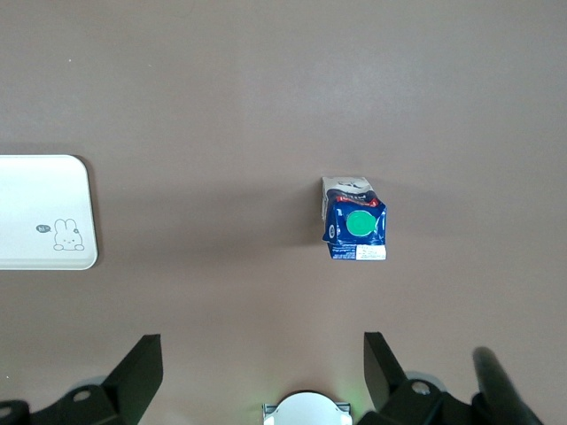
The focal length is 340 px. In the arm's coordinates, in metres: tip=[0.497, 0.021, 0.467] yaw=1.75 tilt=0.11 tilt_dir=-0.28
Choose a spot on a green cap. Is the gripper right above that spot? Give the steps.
Green cap: at (361, 221)
Where the gripper would land: (290, 190)
Gap right in the picture ≈ 0.092 m
Gap up in the picture ≈ -0.009 m
Picture right, in the arm's axes = (cos(yaw), sin(yaw)) = (cos(1.75), sin(1.75)) = (-0.178, 0.984)
Picture up, in the arm's axes = (-sin(yaw), cos(yaw)) = (-0.984, -0.178)
Move = gap right * picture right + gap up * picture up = 0.092 * (-0.178, 0.984) + (-0.009) * (-0.984, -0.178) = (-0.008, 0.092) m
New position = tip + move = (0.497, 0.021) + (-0.008, 0.092) = (0.489, 0.113) m
Distance to move = sqrt((-0.008)^2 + 0.092^2) = 0.092 m
Lined up (within 0.02 m)? 0.092 >= 0.02, so no
